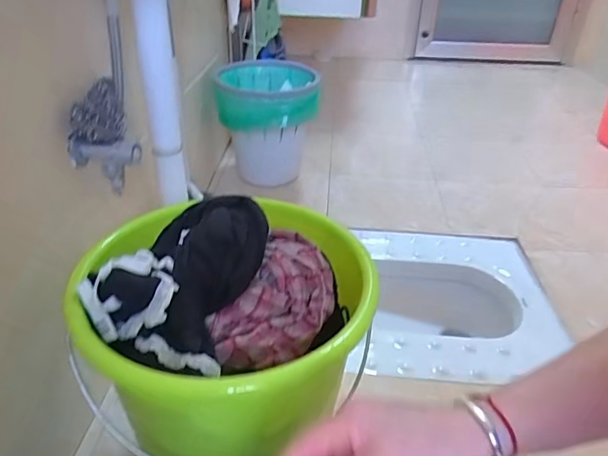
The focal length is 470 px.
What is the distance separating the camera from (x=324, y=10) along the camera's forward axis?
2.394m

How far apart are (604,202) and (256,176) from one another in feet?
3.021

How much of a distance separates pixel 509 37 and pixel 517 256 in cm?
191.0

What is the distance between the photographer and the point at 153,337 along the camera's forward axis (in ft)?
1.496

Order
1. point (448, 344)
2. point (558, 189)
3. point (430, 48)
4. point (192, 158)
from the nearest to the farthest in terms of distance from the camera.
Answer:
1. point (448, 344)
2. point (192, 158)
3. point (558, 189)
4. point (430, 48)

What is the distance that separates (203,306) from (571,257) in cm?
91.1

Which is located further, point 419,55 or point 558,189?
point 419,55

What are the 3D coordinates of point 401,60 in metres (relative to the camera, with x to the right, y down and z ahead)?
(0.451, -0.775, 2.163)

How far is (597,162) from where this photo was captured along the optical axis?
4.566 ft

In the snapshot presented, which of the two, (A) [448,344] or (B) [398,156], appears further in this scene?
(B) [398,156]

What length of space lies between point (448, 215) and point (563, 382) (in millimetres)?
872

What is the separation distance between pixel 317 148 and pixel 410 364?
0.766 m

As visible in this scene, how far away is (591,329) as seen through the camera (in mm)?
872

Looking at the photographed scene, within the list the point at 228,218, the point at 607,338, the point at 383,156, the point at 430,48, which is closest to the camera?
the point at 607,338

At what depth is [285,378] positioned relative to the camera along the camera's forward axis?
0.392 meters

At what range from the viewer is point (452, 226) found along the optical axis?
1.114 metres

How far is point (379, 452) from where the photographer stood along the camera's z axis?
277mm

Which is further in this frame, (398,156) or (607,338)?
(398,156)

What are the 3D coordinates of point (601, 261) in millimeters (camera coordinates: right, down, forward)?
(662, 74, 1039)

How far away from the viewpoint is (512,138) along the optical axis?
172.4 cm

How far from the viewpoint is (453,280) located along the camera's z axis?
3.311ft

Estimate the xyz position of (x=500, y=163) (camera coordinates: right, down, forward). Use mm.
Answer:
(711, -232, 1689)

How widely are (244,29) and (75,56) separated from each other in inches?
31.06
